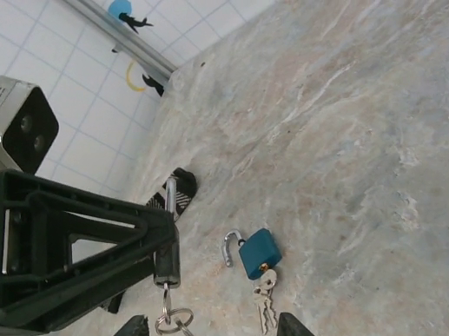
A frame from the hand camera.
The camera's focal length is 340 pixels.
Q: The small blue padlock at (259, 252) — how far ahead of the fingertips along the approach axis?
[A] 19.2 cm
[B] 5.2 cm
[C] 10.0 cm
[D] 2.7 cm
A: A
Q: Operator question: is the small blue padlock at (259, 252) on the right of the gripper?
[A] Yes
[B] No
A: A
